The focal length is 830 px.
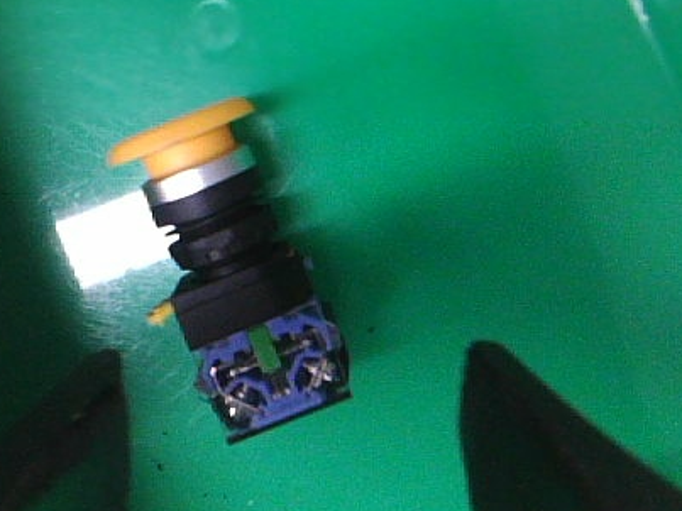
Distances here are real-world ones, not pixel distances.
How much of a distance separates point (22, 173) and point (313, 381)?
0.308 feet

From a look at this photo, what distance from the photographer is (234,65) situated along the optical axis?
210 millimetres

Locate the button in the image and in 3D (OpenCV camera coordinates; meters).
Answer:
(229, 283), at (-0.024, 0.006, 0.176)

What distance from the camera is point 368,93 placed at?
0.21 meters

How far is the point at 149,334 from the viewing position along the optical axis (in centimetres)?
21.5

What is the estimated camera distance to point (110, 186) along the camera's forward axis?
0.21 meters

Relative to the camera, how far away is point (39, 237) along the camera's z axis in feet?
0.69

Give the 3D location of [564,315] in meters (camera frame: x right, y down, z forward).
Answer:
(0.058, 0.015, 0.221)

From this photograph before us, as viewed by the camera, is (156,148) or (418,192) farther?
(418,192)

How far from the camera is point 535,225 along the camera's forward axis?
21.9 centimetres

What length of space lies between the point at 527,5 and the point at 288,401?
0.12 m

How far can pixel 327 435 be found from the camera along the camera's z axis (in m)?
0.22

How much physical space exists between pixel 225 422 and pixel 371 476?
0.06 meters

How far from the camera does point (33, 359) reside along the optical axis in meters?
0.21

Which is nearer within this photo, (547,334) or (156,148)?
(156,148)

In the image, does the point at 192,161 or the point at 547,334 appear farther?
the point at 547,334

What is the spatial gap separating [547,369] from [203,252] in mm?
99

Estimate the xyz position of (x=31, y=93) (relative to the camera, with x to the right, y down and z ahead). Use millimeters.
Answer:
(-80, -41, 208)
